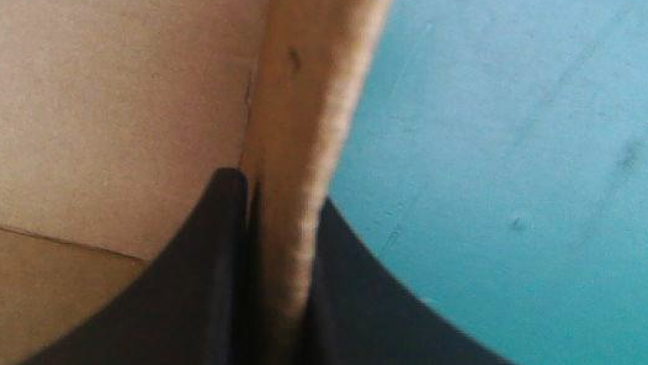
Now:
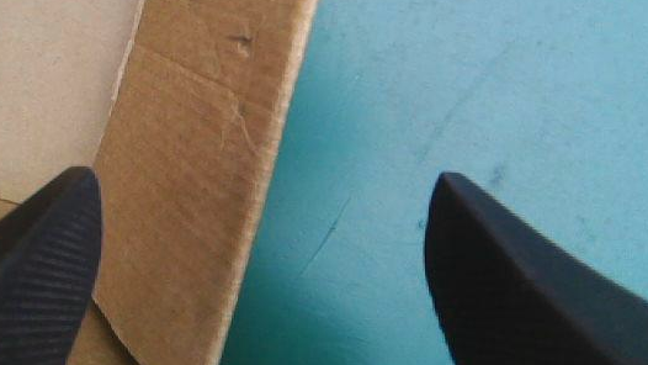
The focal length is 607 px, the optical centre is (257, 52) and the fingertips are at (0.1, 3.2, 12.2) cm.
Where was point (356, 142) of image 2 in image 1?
[428, 119]
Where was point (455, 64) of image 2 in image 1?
[578, 1]
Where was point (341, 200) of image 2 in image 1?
[406, 198]
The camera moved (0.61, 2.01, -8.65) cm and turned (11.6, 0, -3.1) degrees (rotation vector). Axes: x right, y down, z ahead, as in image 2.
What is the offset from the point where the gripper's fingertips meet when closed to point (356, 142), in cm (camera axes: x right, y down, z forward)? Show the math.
In image 1: (428, 119)
Lens distortion: small
Corrected for the turn = (428, 119) rotated by (-11.6, 0, 3.1) degrees = (428, 258)
Parallax in y = 258 - 142 = 116 px
Pixels from centre = 258 - 52 = 206 px
Depth = (focal length · move down - pixels from centre · move ahead) / parallax = (607 · 2.01 - 206 · (-8.65)) / 116 = (1220.07 - (-1781.9)) / 116 = 3001.97 / 116 = 25.9 cm
Right of the camera = (x - centre x) · depth / focal length = (356 - 257) · 25.9 / 607 = 4.2 cm
Down from the camera = (y - centre y) · depth / focal length = (142 - 52) · 25.9 / 607 = 3.8 cm
Offset = (right, down, depth) - fingertips = (4.2, 3.8, 25.9) - (0.1, 3.2, 12.2) = (4.1, 0.6, 13.7) cm
Is that point where the fingertips would close? no
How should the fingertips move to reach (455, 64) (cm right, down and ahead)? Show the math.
In image 1: (578, 1)
Lens distortion: small
Corrected for the turn = (578, 1) rotated by (-11.6, 0, 3.1) degrees = (579, 142)
Parallax in x = 579 - 455 = 124 px
Pixels from centre = 579 - 257 = 322 px
Depth = (focal length · move right - pixels from centre · move ahead) / parallax = (607 · 0.61 - 322 · (-8.65)) / 124 = (370.27 - (-2785.3)) / 124 = 3155.57 / 124 = 25.4 cm
Right of the camera = (x - centre x) · depth / focal length = (455 - 257) · 25.4 / 607 = 8.3 cm
Down from the camera = (y - centre y) · depth / focal length = (64 - 52) · 25.4 / 607 = 0.5 cm
Offset = (right, down, depth) - fingertips = (8.3, 0.5, 25.4) - (0.1, 3.2, 12.2) = (8.2, -2.7, 13.2) cm
Is that point where the fingertips would close? no
